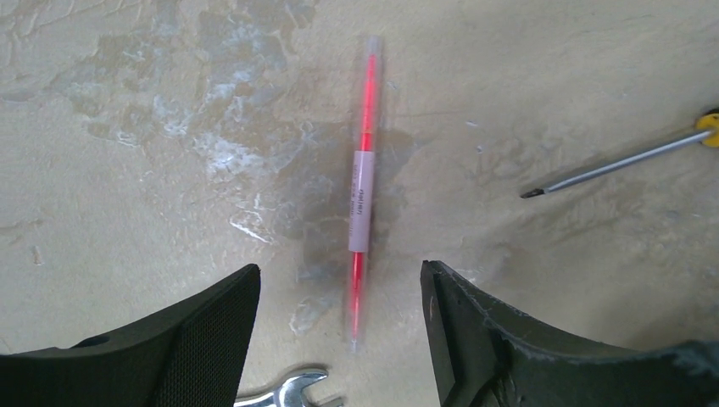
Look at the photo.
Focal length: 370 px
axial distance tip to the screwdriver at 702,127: 71mm
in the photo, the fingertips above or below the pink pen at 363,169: below
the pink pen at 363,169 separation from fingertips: 49mm
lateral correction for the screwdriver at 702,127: right by 180mm
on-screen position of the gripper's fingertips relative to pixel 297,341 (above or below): above
